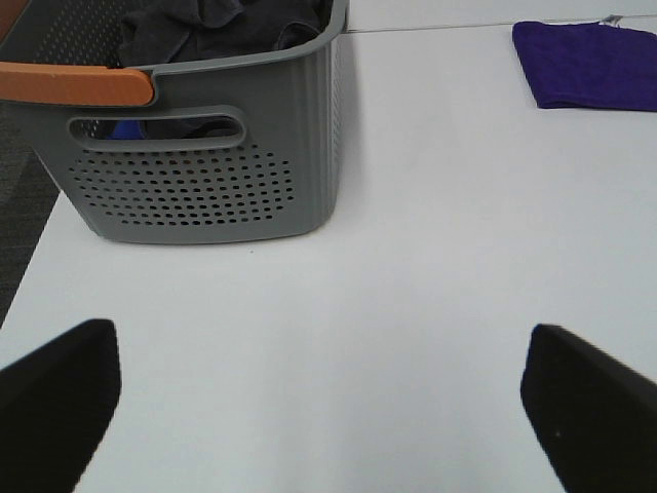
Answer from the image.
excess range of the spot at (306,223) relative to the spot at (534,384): 30.3 cm
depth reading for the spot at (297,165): 36.4 cm
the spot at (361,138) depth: 50.6 cm
